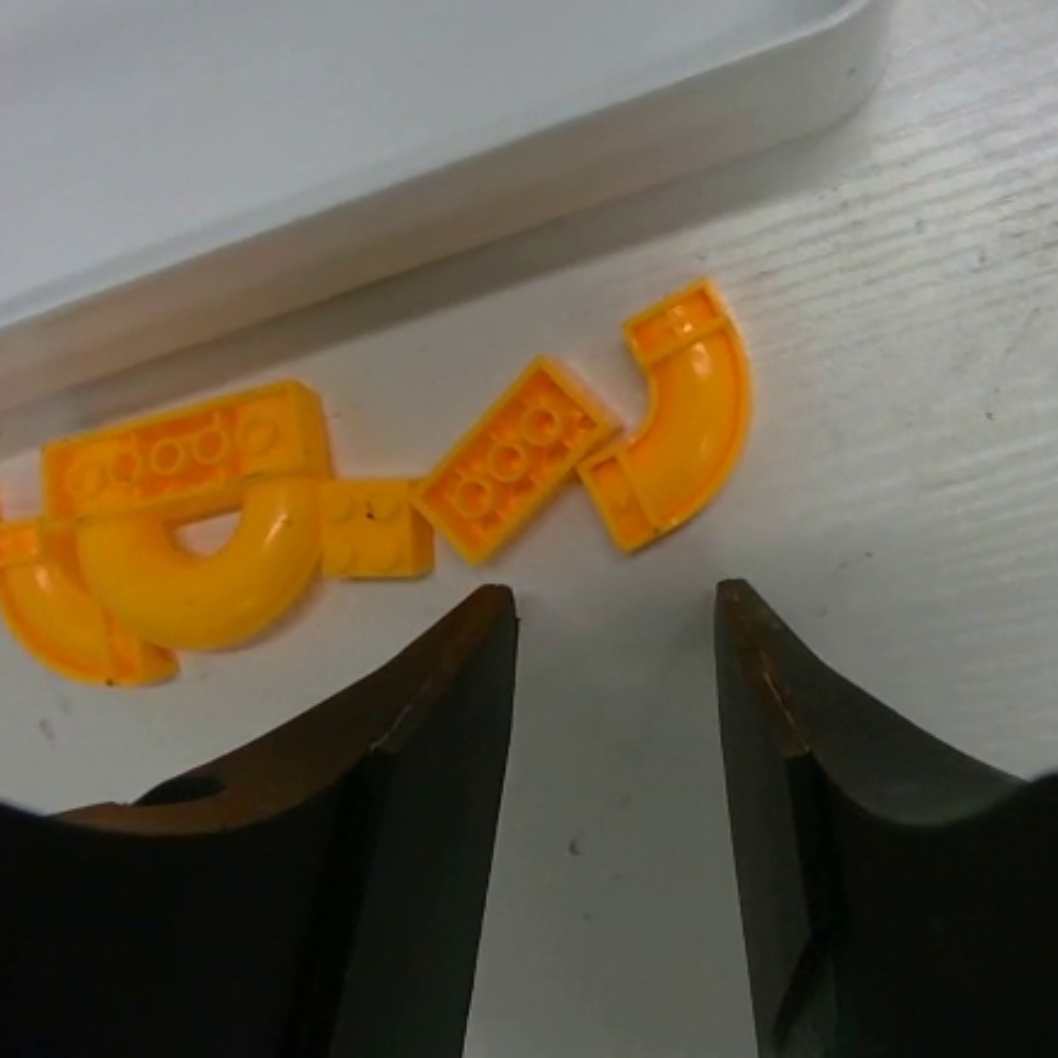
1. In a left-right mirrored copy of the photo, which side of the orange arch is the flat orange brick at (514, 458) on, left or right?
Left.
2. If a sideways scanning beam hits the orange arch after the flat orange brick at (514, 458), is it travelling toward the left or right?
Left.
